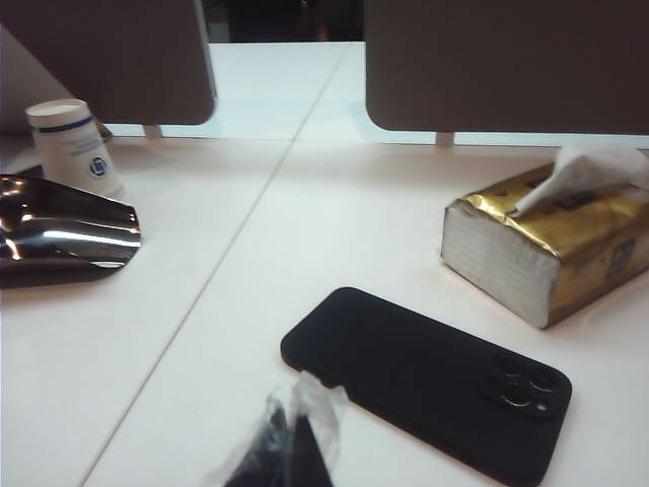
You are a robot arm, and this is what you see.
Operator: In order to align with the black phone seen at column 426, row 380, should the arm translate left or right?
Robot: right
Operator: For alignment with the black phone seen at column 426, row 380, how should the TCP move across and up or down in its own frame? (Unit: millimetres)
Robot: right 61 millimetres, down 116 millimetres
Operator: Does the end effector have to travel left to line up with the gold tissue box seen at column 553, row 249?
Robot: no
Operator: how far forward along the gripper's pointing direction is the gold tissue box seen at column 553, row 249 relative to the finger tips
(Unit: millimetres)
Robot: about 184 millimetres
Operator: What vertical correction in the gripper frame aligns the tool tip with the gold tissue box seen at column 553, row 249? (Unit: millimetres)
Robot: down 61 millimetres
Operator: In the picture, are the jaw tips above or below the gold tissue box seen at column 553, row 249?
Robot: below
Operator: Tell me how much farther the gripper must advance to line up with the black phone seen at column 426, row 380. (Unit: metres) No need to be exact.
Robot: about 0.13 metres
